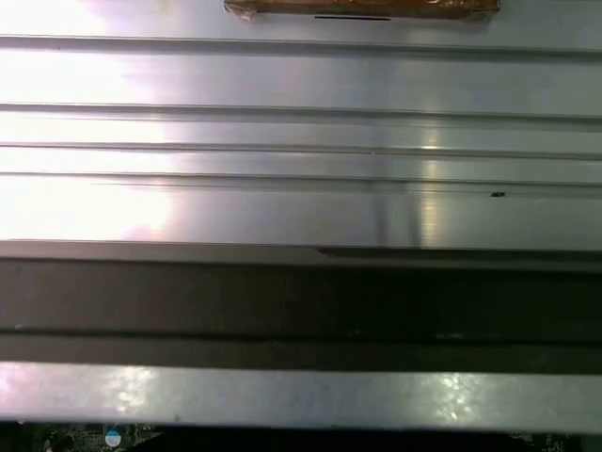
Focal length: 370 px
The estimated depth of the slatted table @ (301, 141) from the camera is 220 mm.
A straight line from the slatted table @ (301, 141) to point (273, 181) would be 29 mm long.
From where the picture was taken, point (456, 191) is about 227 mm away.
